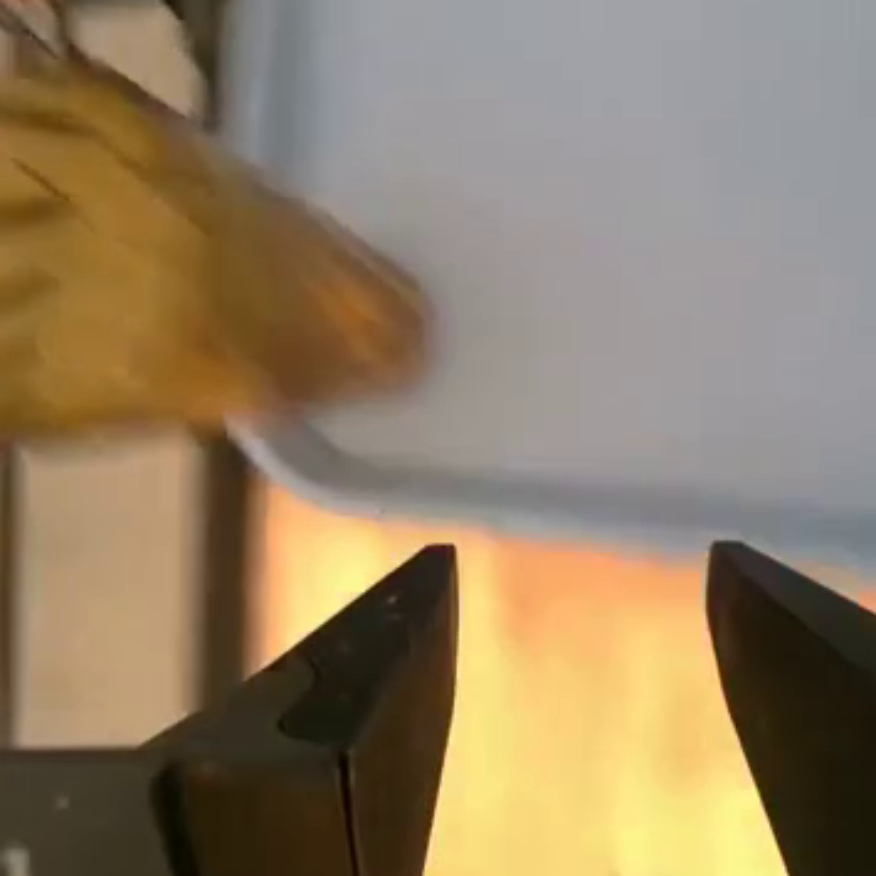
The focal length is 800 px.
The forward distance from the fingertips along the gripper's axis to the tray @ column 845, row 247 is 7in.
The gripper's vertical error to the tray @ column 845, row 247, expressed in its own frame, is 1in up.
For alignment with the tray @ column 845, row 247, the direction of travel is right.
